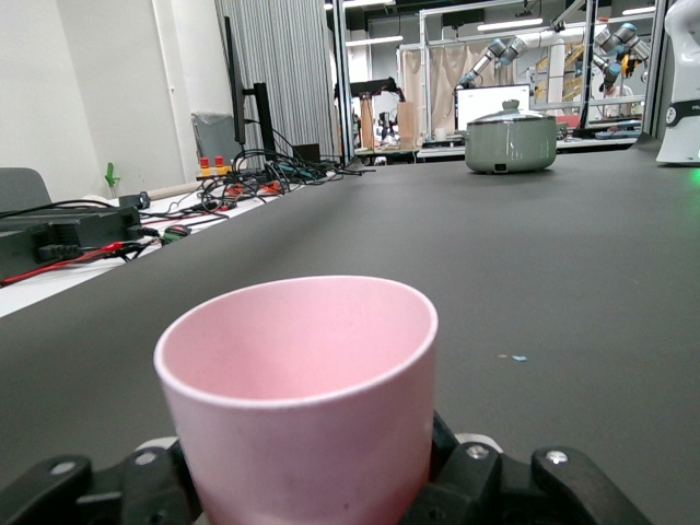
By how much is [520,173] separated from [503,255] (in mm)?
821

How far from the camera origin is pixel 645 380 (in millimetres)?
210

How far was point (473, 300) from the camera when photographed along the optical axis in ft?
1.066

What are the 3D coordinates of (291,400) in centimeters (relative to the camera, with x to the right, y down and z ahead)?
(-1.2, 2.6, 8.3)

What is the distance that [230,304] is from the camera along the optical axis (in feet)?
0.446

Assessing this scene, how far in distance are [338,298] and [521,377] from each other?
128mm

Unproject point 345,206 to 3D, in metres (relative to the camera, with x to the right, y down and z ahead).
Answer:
(-0.017, -0.118, 0.826)

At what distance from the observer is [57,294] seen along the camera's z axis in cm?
42.6

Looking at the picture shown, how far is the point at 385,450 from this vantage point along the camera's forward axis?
0.093 m

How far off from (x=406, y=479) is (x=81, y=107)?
3.226m

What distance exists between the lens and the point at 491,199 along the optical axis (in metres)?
0.775

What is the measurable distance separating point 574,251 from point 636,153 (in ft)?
4.319

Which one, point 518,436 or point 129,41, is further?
point 129,41

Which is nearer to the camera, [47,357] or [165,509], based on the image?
[165,509]

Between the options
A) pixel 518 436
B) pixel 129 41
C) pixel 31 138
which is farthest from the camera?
pixel 129 41

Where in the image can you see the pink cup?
(301, 394)

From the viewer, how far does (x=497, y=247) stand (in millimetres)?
463

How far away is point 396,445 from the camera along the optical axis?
94 mm
